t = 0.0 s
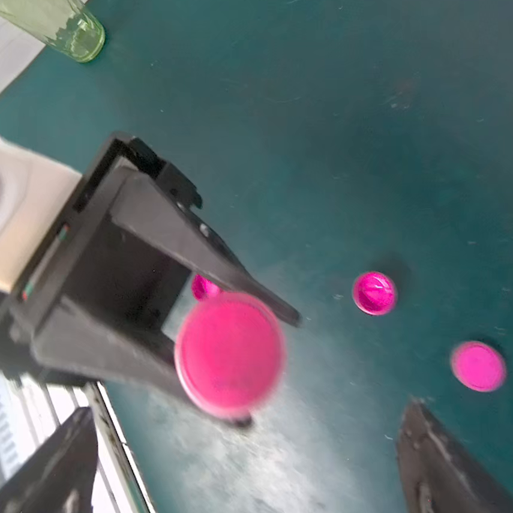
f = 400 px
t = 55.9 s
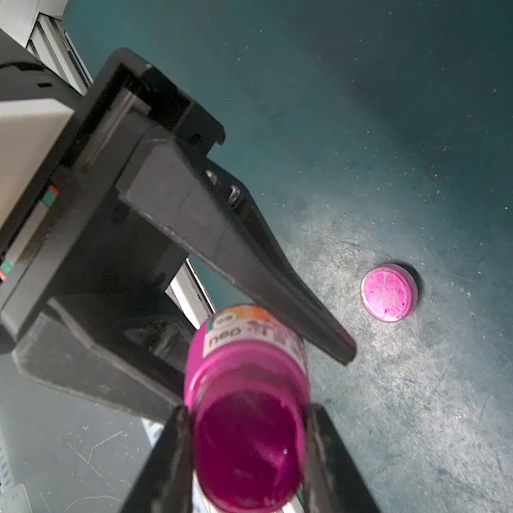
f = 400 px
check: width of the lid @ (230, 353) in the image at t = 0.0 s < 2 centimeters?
No
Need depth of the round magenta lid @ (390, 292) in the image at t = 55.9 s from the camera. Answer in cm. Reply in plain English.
Estimated at 25.7 centimeters.
